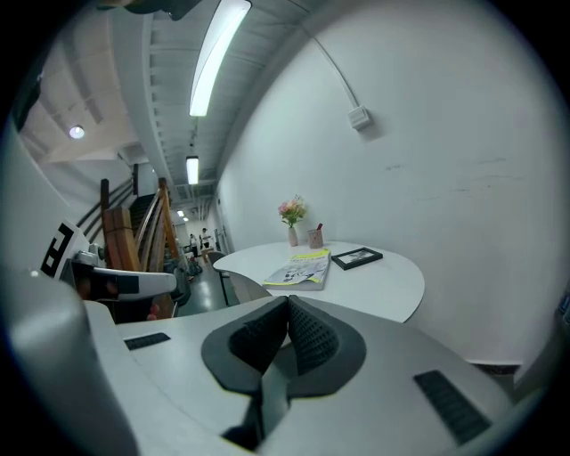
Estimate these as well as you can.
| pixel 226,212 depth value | 2.790 m |
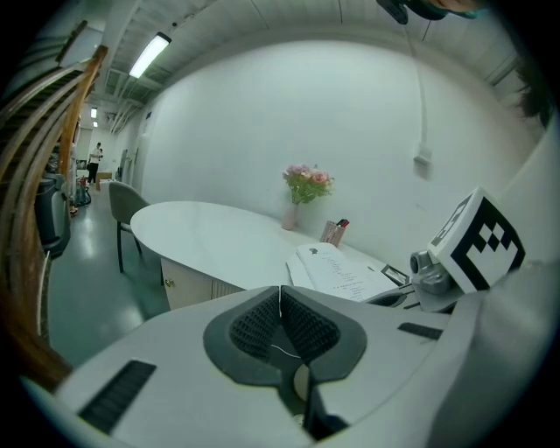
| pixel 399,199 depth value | 0.526 m |
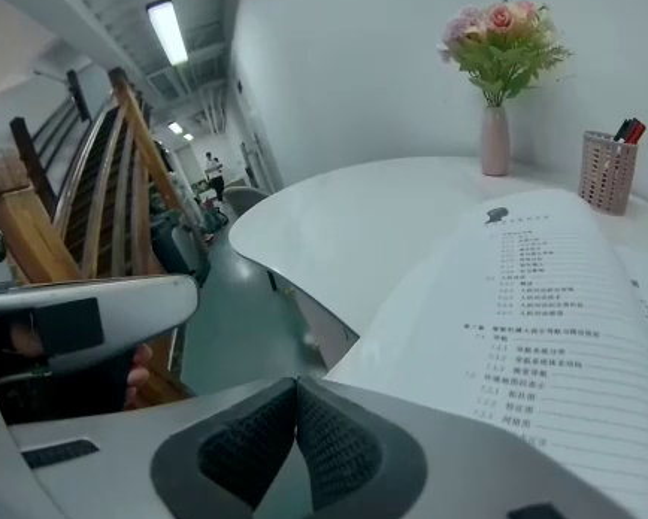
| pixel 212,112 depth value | 3.112 m |
